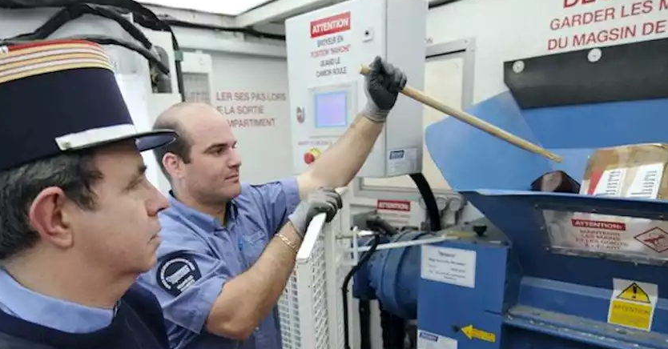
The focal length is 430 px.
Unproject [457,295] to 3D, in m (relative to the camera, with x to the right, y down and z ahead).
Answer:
(0.42, 0.41, 1.39)

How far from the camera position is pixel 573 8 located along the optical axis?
5.37 feet

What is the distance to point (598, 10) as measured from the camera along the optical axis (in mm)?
1571

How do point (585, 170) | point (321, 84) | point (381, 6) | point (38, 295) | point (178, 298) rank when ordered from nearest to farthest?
point (38, 295) → point (178, 298) → point (585, 170) → point (381, 6) → point (321, 84)

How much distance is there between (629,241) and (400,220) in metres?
1.39

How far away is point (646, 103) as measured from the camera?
1341 mm

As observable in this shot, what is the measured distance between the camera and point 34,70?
2.20 ft

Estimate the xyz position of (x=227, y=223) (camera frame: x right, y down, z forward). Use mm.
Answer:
(-329, 158, 1401)

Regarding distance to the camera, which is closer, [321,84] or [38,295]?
[38,295]

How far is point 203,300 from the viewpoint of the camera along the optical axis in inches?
41.2

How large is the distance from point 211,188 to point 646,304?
4.15 ft

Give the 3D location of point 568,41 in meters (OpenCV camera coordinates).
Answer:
(0.97, -0.55, 1.66)

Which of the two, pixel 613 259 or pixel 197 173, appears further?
pixel 197 173

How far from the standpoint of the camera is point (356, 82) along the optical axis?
1.70 meters

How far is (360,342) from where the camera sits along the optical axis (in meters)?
2.61

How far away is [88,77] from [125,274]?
0.32 m

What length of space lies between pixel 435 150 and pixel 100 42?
1435mm

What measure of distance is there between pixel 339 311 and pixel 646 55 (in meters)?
1.33

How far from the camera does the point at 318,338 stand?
1246 mm

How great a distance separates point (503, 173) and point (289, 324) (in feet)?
3.06

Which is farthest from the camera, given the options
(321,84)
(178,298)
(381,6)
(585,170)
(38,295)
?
(321,84)

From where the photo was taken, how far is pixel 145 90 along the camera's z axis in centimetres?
205
